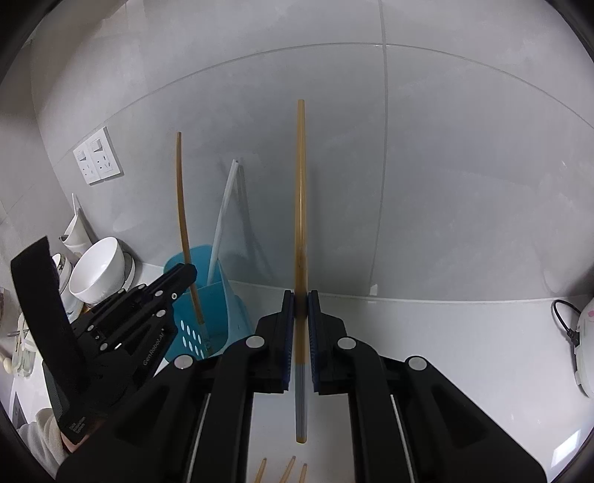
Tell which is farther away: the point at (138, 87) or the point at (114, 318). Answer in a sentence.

I think the point at (138, 87).

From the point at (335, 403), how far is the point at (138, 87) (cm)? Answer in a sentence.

The distance is about 45.9 centimetres.

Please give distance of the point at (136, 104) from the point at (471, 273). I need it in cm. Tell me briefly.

~50.1 centimetres

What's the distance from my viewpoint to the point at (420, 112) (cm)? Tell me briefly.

Somewhere near 15.2 centimetres.

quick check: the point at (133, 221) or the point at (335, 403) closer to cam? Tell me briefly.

The point at (335, 403), I think.

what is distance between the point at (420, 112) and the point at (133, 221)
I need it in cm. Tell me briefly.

Estimated: 47.9 centimetres.

